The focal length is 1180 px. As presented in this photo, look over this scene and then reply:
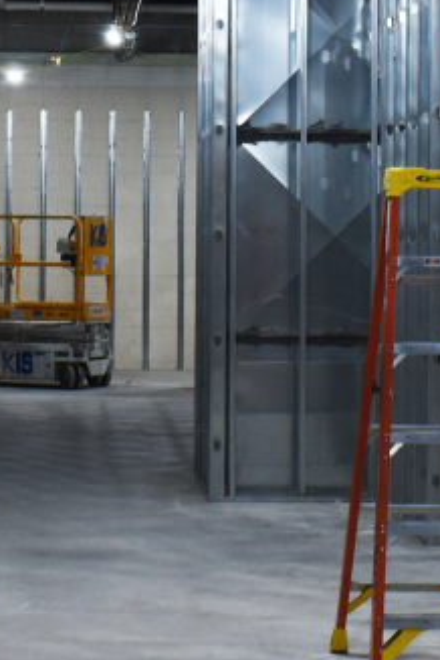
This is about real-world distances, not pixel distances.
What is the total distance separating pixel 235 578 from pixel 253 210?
10.1 ft

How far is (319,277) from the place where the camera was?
8.71 metres

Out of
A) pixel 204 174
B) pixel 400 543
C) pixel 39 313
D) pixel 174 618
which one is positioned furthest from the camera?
pixel 39 313

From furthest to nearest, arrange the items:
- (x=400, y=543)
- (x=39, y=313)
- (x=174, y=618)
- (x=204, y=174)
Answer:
1. (x=39, y=313)
2. (x=204, y=174)
3. (x=400, y=543)
4. (x=174, y=618)

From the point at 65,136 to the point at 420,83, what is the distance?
13.3 m

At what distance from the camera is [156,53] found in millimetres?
20248

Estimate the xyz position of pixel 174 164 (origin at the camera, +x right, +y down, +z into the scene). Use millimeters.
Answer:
(-779, -2838, 20185)

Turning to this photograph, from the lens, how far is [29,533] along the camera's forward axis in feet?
24.9

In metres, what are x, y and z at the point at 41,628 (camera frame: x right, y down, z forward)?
(-0.83, 1.39, 5.57)

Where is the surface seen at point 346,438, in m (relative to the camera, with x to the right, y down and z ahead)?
(0.93, 0.80, 8.73)

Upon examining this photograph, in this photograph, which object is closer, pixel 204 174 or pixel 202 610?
pixel 202 610

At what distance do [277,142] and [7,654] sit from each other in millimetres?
4612

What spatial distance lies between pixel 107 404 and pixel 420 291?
783 centimetres

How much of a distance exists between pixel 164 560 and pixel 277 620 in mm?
1350

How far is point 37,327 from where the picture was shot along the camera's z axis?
663 inches

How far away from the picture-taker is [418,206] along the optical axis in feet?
24.5

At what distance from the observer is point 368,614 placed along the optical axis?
5758mm

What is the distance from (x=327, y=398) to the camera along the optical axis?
28.6 ft

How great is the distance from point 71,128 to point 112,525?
13.3 meters

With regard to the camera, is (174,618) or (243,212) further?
(243,212)

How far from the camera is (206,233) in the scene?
29.4ft

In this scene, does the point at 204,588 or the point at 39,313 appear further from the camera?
the point at 39,313

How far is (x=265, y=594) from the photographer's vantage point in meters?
6.16
